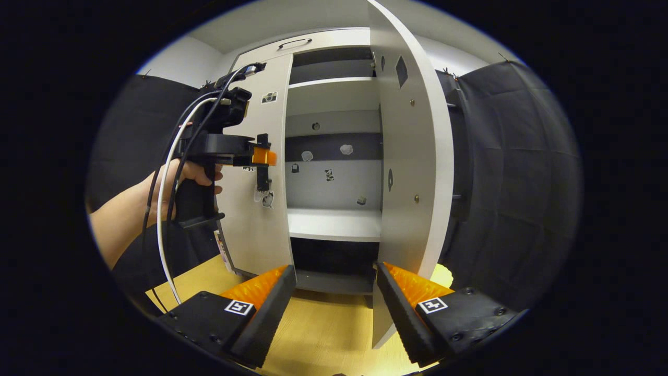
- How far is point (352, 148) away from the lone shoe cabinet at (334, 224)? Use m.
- About 0.32 metres
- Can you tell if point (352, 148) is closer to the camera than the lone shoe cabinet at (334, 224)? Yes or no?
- No
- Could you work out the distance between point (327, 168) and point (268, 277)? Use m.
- About 0.53 metres
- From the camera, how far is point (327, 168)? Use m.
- About 0.61 metres
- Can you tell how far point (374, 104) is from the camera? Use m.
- About 0.50 metres
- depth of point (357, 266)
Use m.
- About 0.50 metres
